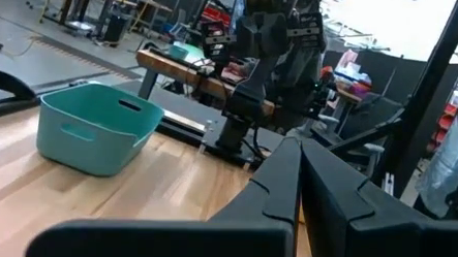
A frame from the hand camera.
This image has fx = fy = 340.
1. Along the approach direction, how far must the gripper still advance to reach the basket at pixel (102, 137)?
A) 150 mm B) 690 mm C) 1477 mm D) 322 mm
D
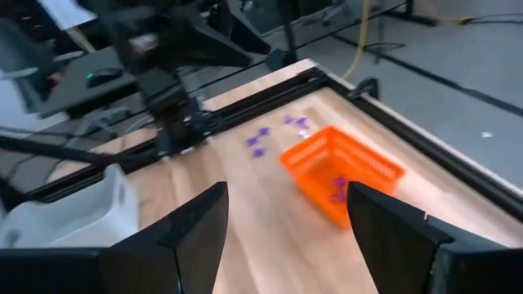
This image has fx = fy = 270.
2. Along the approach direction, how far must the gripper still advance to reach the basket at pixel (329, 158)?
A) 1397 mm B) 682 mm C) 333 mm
C
